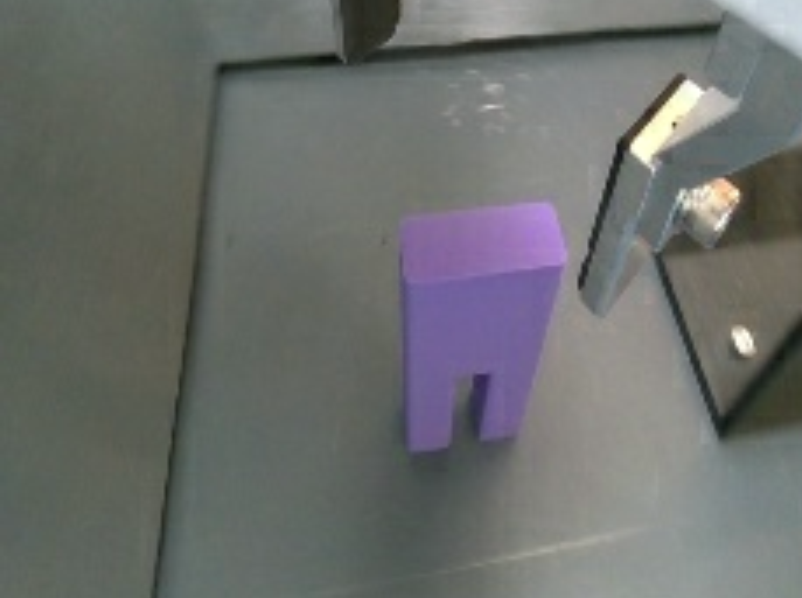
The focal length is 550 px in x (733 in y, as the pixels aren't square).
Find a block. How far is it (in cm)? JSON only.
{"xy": [481, 288], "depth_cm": 17.7}
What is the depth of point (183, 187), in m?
0.30
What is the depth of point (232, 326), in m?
0.28
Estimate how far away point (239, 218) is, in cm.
30.9
